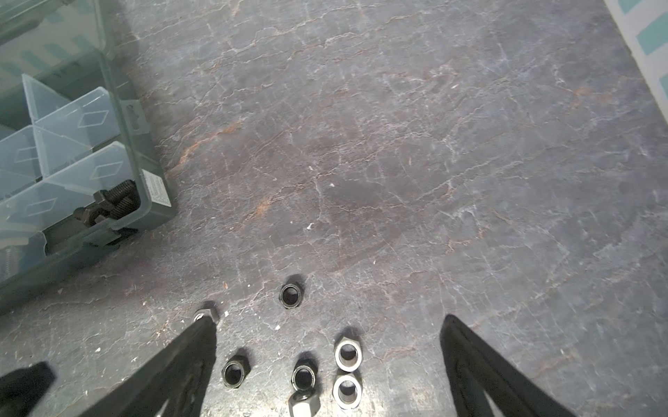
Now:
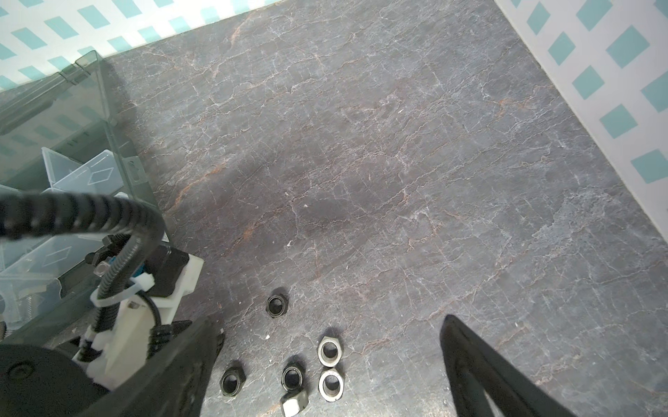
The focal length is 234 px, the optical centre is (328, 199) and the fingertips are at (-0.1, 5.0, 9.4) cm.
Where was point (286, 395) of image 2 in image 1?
[296, 395]
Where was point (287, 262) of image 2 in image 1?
[306, 247]
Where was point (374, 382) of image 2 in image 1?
[393, 393]
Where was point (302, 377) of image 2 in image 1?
[315, 378]
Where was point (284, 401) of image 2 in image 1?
[294, 403]
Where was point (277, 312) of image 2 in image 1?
[291, 303]
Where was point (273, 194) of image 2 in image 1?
[295, 166]
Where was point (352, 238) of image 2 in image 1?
[383, 229]
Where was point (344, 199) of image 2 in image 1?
[378, 183]
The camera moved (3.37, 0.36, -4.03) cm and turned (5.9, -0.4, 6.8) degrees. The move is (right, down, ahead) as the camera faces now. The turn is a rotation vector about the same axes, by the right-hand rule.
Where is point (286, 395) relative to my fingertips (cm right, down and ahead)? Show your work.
Same point in image 1: (296, 395)
Lens distortion: small
Without the rotation = (296, 395) rotated by (-5.9, 0.4, -6.8) degrees = (322, 443)
Shift in y = 443 - 395 = 48 px
Pixels from centre = 443 - 199 = 244 px
Depth = (focal length * move down - pixels from centre * move ahead) / shift = (234 * 0.36 - 244 * (-4.03)) / 48 = (84.24 - (-983.32)) / 48 = 1067.56 / 48 = 22.2 cm
Right of the camera ≈ -3.9 cm
Down from the camera ≈ 17.4 cm
From the fingertips = (right, down, depth) - fingertips = (-3.9, 17.4, 22.2) - (-0.1, 5.0, 9.4) = (-3.8, 12.4, 12.8) cm
Would closing now pinch that exact spot? no
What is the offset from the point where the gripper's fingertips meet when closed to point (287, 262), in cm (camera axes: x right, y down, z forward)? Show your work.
Same point in image 1: (306, 247)
Lens distortion: small
Without the rotation = (306, 247) rotated by (-5.9, 0.4, -6.8) degrees = (315, 275)
Shift in x = 315 - 287 = 28 px
Pixels from centre = 315 - 328 = -13 px
Depth = (focal length * move right - pixels from centre * move ahead) / shift = (234 * 3.37 - (-13) * (-4.03)) / 28 = (788.58 - 52.39) / 28 = 736.19 / 28 = 26.3 cm
Right of the camera ≈ -4.6 cm
Down from the camera ≈ 6.7 cm
From the fingertips = (right, down, depth) - fingertips = (-4.6, 6.7, 26.3) - (-0.1, 5.0, 9.4) = (-4.5, 1.7, 16.9) cm
Would closing now pinch that exact spot? no
